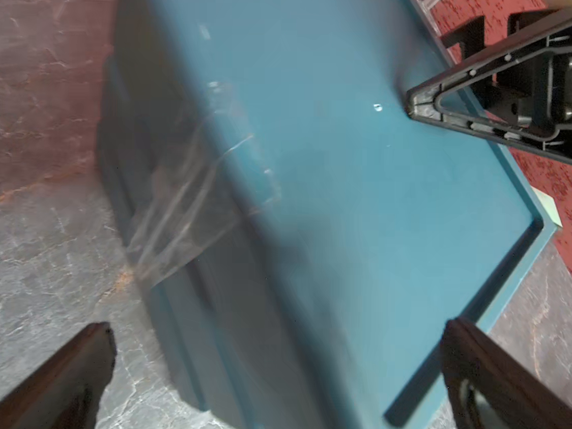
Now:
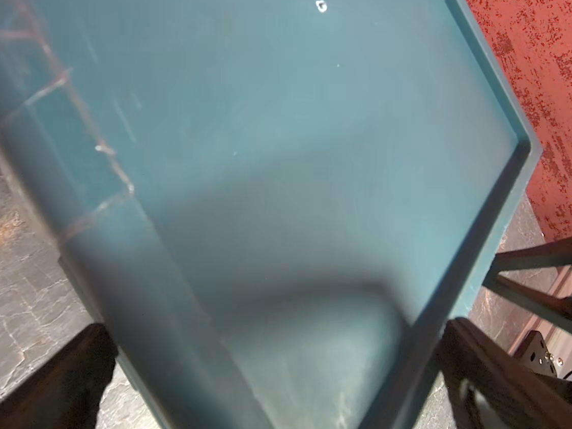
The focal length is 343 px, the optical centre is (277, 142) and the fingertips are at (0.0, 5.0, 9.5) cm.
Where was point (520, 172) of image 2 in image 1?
[534, 242]
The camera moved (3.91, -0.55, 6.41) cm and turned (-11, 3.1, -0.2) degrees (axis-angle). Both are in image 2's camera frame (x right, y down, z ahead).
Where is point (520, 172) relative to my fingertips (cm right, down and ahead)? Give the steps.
Same point in image 1: (534, 242)
Lens distortion: small, but non-square pixels can throw off triangulation
Depth ≈ 16.3 cm
Right of the camera = (x - centre x) * depth / focal length = (520 - 277) * 16.3 / 343 = 11.5 cm
Down from the camera = (y - centre y) * depth / focal length = (172 - 142) * 16.3 / 343 = 1.4 cm
Offset = (right, down, depth) - fingertips = (11.5, 1.4, 16.3) - (0.0, 5.0, 9.5) = (11.5, -3.6, 6.8) cm
Would closing now pinch that exact spot? no
